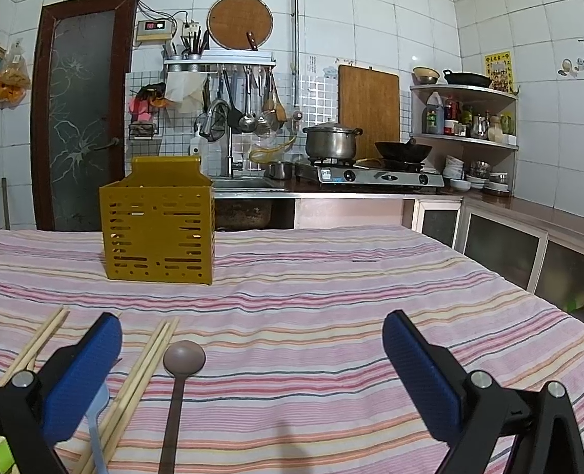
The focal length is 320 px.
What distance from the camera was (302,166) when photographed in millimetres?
1525

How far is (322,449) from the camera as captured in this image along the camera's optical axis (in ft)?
0.561

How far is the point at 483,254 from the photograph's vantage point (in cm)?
139.6

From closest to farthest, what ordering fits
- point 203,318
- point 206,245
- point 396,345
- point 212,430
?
point 396,345, point 212,430, point 203,318, point 206,245

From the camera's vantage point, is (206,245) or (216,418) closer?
(216,418)

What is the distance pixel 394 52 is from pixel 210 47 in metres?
1.177

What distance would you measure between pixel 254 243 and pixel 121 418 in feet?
1.339

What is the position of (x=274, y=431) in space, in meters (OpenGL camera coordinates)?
(-0.008, -0.132, -0.184)

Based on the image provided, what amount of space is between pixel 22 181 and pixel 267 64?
1.625 m

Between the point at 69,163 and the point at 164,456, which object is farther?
the point at 69,163

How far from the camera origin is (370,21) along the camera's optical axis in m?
1.652

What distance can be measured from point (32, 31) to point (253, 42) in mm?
1412

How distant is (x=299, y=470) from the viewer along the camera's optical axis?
6.03 inches

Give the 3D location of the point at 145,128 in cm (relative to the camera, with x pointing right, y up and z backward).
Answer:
(-70.4, 52.7, -135.3)

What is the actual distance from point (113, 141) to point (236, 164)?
2.326 feet

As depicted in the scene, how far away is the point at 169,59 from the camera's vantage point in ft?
4.477

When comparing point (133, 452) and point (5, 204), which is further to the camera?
point (5, 204)

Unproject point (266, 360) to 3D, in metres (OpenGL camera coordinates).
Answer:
(-0.020, -0.108, -0.262)

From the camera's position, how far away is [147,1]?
1.284m

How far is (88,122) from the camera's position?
55.84 inches

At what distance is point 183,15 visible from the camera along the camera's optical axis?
4.467 ft

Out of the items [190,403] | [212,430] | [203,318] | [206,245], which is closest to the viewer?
[212,430]

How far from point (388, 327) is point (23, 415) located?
113 millimetres
